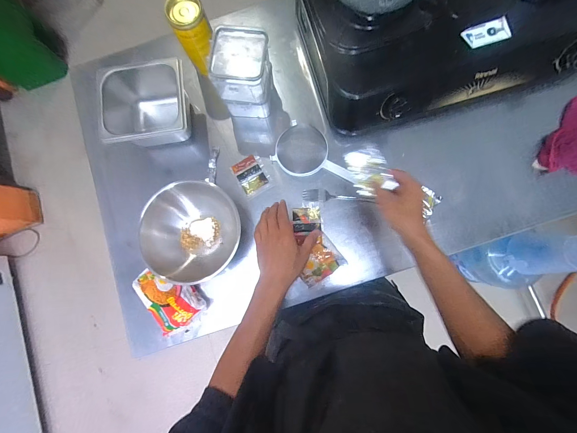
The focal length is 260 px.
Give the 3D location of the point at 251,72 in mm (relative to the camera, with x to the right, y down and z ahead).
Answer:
(-69, -265, 484)

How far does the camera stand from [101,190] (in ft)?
1.970

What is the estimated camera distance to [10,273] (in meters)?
1.504

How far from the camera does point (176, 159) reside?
62.5 centimetres

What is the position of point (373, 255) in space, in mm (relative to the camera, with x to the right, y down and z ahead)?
(179, 82, 552)

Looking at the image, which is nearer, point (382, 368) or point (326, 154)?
point (382, 368)

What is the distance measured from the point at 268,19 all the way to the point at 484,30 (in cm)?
47.7

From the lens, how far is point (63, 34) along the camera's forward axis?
1795 mm

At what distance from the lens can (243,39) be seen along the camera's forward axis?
19.61 inches

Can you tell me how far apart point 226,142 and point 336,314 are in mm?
433

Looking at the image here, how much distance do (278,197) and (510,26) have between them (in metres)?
0.534

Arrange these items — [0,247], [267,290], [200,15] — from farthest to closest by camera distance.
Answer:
[0,247], [200,15], [267,290]

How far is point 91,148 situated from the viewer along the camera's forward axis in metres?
0.605

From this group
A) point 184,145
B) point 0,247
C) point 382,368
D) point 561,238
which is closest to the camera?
point 382,368

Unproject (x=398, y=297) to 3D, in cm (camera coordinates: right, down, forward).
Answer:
(18.5, 13.7, 44.2)

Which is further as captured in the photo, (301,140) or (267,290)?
(301,140)

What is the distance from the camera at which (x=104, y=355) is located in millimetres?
1504

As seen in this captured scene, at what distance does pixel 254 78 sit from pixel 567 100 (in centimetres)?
66.5

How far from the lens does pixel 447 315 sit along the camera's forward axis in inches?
14.51

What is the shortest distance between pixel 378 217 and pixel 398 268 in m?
0.111

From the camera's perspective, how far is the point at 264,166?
0.580 metres

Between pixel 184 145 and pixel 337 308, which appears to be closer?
pixel 337 308

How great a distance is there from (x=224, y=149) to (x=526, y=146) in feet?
2.448
